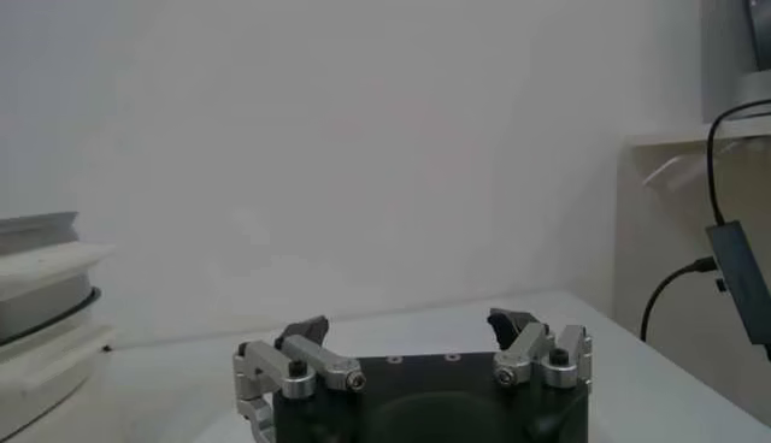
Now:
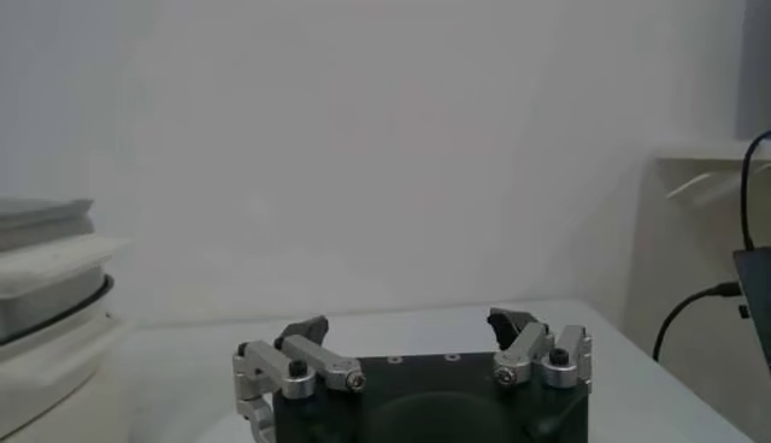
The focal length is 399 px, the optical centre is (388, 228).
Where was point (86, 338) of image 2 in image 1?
[73, 344]
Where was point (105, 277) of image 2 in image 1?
[92, 289]
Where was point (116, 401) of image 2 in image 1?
[107, 410]
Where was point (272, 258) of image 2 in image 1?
[262, 267]
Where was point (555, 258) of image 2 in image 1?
[541, 250]
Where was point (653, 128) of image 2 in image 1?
[624, 118]
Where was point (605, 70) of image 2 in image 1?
[574, 65]
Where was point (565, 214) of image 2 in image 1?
[547, 207]
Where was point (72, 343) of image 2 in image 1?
[60, 348]
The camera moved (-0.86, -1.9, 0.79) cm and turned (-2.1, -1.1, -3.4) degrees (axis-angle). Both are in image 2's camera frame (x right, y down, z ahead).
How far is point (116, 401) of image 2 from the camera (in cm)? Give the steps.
Match in image 1: (107, 410)
Lens distortion: small
Without the rotation = (107, 410) rotated by (2.1, 1.1, 3.4) degrees = (113, 374)
Disparity in y = 374 - 401 = -27 px
Pixels from centre = 374 - 228 = 146 px
Depth = (focal length * move down - pixels from centre * move ahead) / disparity = (399 * (-1.9) - 146 * 0.79) / (-27) = (-758.1 - 115.34) / (-27) = -873.44 / (-27) = 32.3 cm
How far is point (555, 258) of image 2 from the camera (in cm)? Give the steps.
Match in image 1: (541, 250)
Lens distortion: small
Without the rotation = (541, 250) rotated by (2.1, 1.1, 3.4) degrees = (548, 245)
Disparity in y = 245 - 258 = -13 px
Pixels from centre = 245 - 228 = 17 px
Depth = (focal length * move down - pixels from centre * move ahead) / disparity = (399 * (-1.9) - 17 * 0.79) / (-13) = (-758.1 - 13.43) / (-13) = -771.53 / (-13) = 59.3 cm
